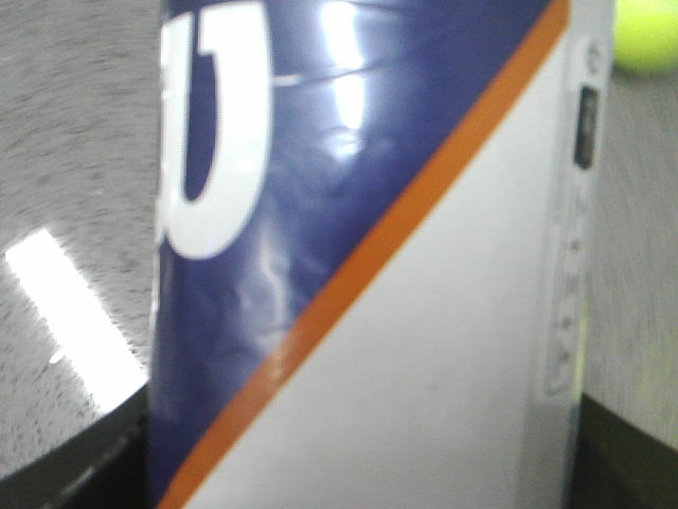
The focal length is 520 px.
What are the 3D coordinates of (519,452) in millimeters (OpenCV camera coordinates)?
(22, 25, 62)

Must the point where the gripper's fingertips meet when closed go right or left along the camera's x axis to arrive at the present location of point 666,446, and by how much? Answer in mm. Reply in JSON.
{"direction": "right", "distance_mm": 41}

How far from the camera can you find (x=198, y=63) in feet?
0.197

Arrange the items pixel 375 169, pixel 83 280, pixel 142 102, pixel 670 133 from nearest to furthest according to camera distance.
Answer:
pixel 375 169
pixel 83 280
pixel 142 102
pixel 670 133

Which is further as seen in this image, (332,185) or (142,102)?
(142,102)

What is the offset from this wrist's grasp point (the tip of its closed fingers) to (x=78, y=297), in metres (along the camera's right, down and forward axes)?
(-0.127, -0.005, 0.137)

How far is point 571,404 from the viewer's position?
6.8 cm

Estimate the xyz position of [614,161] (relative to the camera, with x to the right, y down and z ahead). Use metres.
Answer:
(0.158, -0.046, 0.298)

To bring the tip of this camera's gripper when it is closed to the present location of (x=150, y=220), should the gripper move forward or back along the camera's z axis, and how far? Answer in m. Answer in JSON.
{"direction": "forward", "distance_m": 0.149}

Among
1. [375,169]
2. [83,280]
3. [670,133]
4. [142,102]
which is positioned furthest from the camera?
[670,133]

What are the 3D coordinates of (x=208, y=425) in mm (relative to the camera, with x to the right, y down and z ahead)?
(-15, 22, 62)

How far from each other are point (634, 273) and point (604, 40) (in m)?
0.262

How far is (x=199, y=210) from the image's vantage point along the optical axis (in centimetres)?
6.1

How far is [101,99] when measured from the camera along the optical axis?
0.902 feet

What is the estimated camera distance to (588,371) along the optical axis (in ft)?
0.899

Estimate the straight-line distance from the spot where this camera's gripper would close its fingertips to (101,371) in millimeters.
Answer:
176

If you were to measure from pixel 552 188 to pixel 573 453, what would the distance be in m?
0.037

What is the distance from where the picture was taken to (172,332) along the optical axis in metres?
0.065

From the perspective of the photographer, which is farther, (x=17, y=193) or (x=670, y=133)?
(x=670, y=133)

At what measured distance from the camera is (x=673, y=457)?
0.218 ft

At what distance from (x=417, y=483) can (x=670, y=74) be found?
1.113 feet

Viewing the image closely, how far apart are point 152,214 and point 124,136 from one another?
0.146 feet

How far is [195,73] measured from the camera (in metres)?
0.060

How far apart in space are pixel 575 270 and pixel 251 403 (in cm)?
4.3

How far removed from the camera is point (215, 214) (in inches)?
2.38

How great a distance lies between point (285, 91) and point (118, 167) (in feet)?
0.781

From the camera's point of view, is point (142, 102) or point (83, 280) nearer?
point (83, 280)
